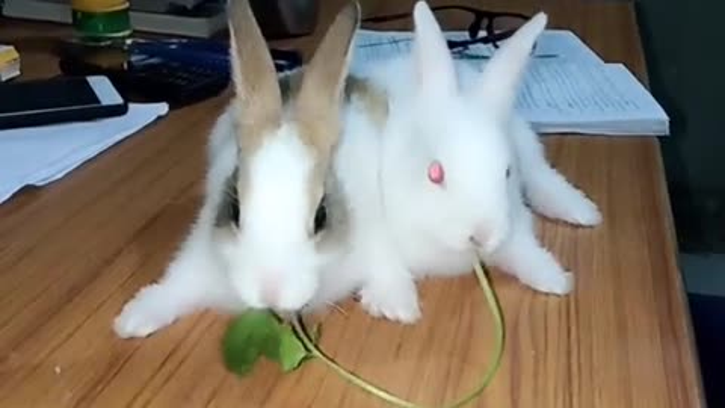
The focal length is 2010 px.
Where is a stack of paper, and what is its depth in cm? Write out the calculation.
Location: (553, 85)
Edge pixels: (360, 34), (668, 118)
Apparent size = sqrt((668 - 360)^2 + (118 - 34)^2) = 319 px
Physical size ≈ 24.1 cm
Depth = focal length * physical size / apparent size = 2010 * 24.1 / 319 = 151.9 cm
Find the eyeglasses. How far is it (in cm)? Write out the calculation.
Location: (475, 27)
Edge pixels: (363, 20), (526, 21)
Apparent size = sqrt((526 - 363)^2 + (21 - 20)^2) = 163 px
Physical size ≈ 14.1 cm
Depth = focal length * physical size / apparent size = 2010 * 14.1 / 163 = 173.9 cm
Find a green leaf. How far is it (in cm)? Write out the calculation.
Location: (251, 340)
Edge pixels: (228, 367), (272, 315)
Apparent size = sqrt((272 - 228)^2 + (367 - 315)^2) = 68 px
Physical size ≈ 3.7 cm
Depth = focal length * physical size / apparent size = 2010 * 3.7 / 68 = 109.4 cm
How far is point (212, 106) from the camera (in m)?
1.48
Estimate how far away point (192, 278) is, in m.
1.15
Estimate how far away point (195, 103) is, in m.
1.48
